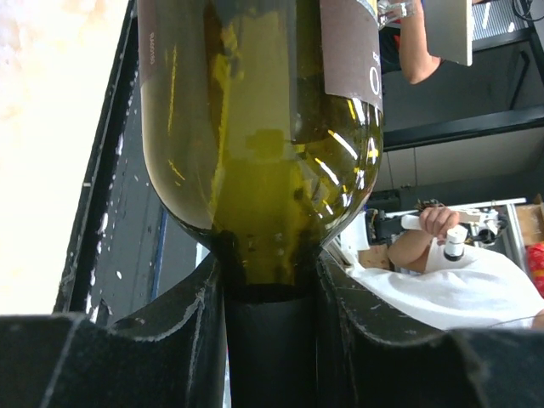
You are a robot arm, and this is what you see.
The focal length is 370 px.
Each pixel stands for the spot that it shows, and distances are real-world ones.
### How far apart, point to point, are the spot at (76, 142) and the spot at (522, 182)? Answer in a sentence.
Between the spot at (76, 142) and the spot at (522, 182), the distance is 508.6 cm.

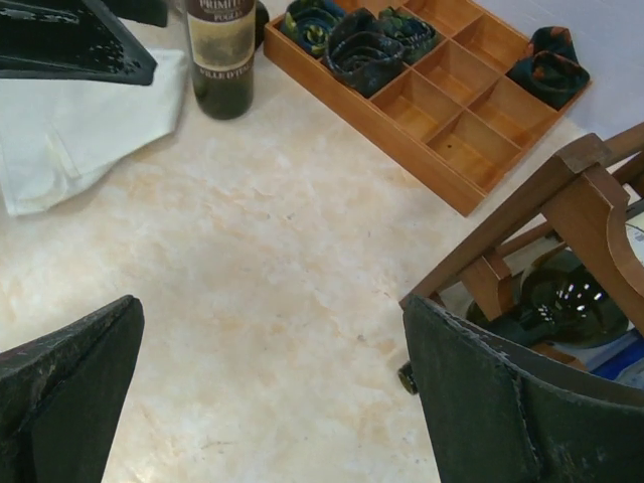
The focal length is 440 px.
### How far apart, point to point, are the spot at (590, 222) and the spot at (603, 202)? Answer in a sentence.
Between the spot at (590, 222) and the spot at (603, 202), the distance is 1.4 cm.

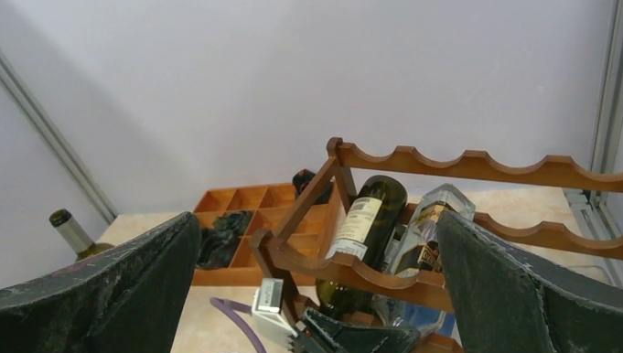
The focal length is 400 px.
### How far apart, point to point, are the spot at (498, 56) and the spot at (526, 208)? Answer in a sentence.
Between the spot at (498, 56) and the spot at (526, 208), the distance is 29.7 cm.

